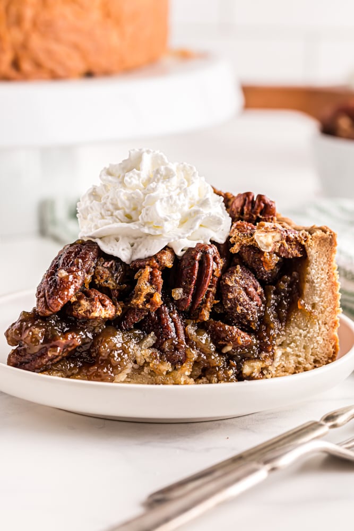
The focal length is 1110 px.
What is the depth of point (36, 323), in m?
0.37
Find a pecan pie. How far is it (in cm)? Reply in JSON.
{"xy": [189, 307], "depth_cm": 37.9}
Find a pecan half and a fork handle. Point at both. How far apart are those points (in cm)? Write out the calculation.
Pecan half: pixel (45, 339), depth ≈ 36.6 cm
Fork handle: pixel (239, 460), depth ≈ 32.5 cm
Difference across the image ≈ 6.9 cm
Depth difference = 36.6 − 32.5 = 4.1 cm
Total distance = √(difference across the image² + depth difference²) = √(6.9² + 4.1²) = 8.0 cm
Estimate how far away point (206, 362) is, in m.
0.38
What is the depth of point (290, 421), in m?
0.38
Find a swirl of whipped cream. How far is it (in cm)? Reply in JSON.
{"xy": [150, 207], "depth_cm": 37.8}
